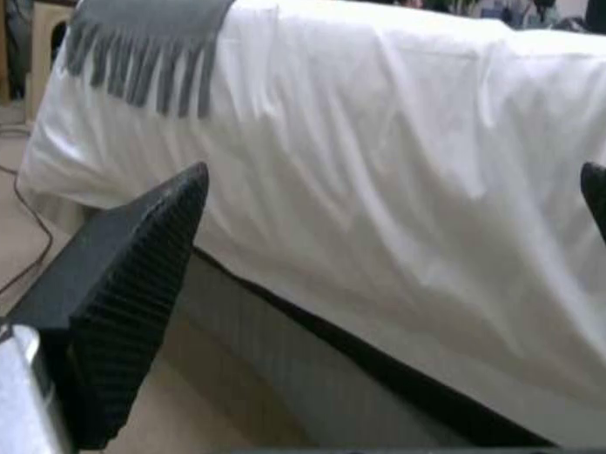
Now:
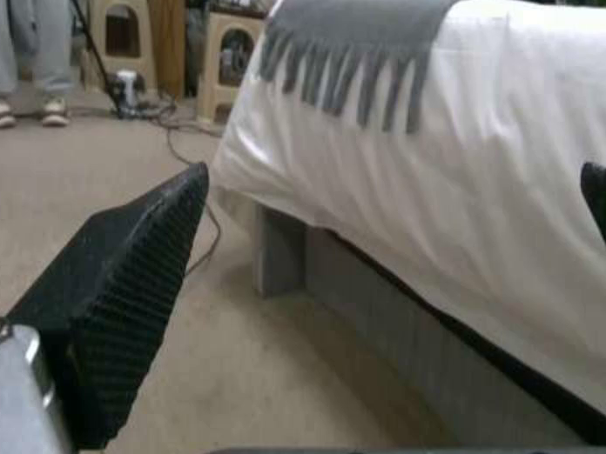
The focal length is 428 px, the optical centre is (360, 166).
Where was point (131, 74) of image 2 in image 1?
out of view
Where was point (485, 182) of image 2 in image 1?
[260, 156]
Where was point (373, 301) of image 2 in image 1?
[204, 285]
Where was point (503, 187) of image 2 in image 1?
[273, 159]
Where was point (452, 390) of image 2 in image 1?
[271, 352]
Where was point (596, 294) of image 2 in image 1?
[341, 239]
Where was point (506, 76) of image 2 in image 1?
[273, 61]
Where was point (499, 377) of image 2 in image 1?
[302, 331]
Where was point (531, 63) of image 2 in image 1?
[291, 49]
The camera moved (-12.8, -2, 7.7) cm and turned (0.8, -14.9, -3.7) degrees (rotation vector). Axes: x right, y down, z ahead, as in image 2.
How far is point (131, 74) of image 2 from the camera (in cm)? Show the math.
In image 1: out of view, so can't triangulate
Depth by eye ~ 209.5 cm
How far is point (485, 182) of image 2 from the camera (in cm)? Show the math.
In image 1: (260, 156)
Lens distortion: small
With the camera's turn undone = (260, 156) rotated by (-0.8, 14.9, 3.7) degrees = (374, 159)
Shift in x = 374 - 485 = -111 px
Pixels from centre = 374 - 360 = 14 px
Depth = (focal length * move right - pixels from centre * move ahead) / shift = (428 * (-12.8) - 14 * 7.7) / (-111) = (-5478.4 - 107.8) / (-111) = -5586.2 / (-111) = 50.3 cm
